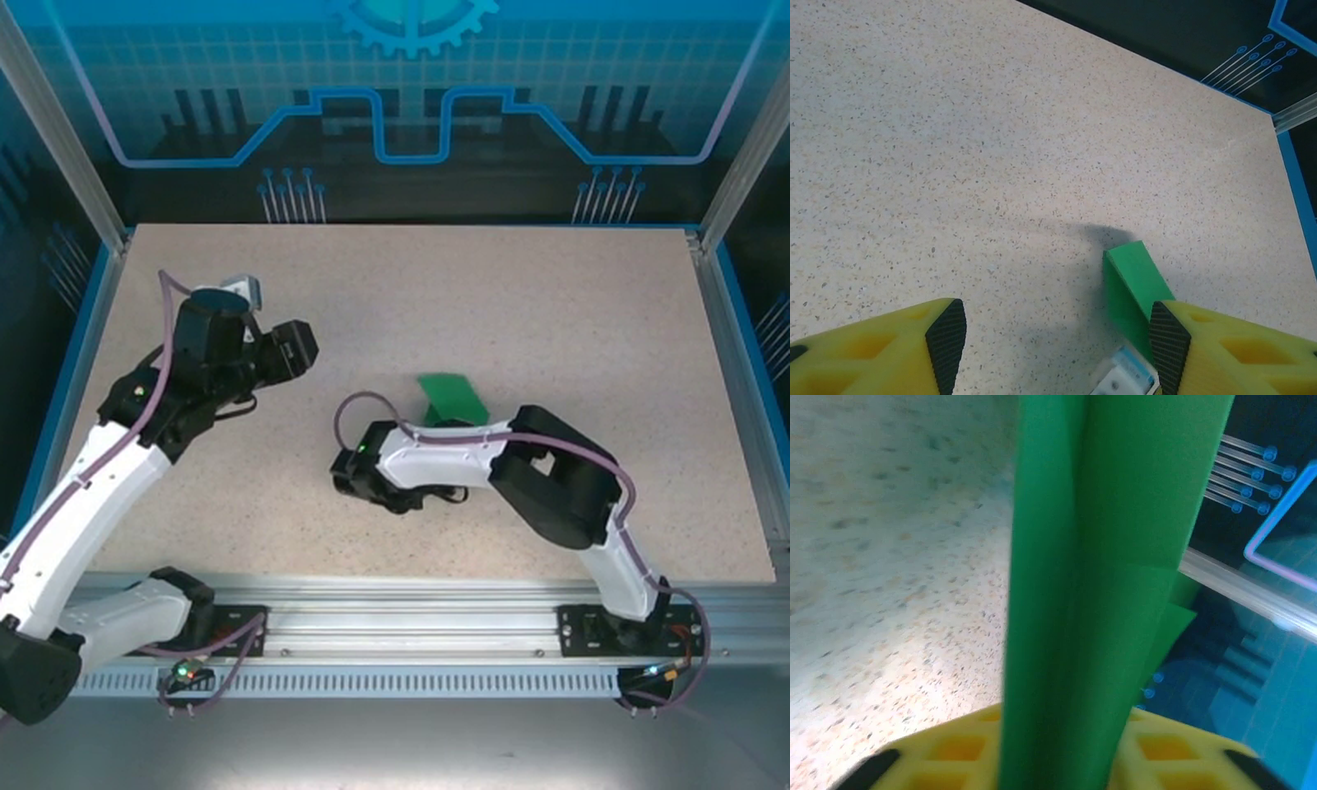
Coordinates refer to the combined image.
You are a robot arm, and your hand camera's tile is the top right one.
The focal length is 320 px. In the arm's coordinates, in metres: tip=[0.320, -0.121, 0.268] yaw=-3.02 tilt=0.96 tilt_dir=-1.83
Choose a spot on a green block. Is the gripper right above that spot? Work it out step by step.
Green block: pixel (1133, 283)
Spot straight below the gripper: (933, 324)
Error right in the picture ≈ 0.203 m
Error up in the picture ≈ 0.047 m
Picture right, in the arm's axes = (cos(yaw), sin(yaw)) = (cos(-3.02), sin(-3.02)) = (-0.993, -0.121)
Picture up, in the arm's axes = (-sin(yaw), cos(yaw)) = (0.121, -0.993)
Move = error right × picture right + error up × picture up = 0.203 × (-0.993, -0.121) + 0.047 × (0.121, -0.993) = (-0.196, -0.071) m
Target = tip + move = (0.320, -0.121) + (-0.196, -0.071) = (0.124, -0.192) m
Length of the move = √((-0.196)² + (-0.071)²) = 0.208 m
Lined up (within 0.02 m)? 0.208 ≥ 0.02, so no
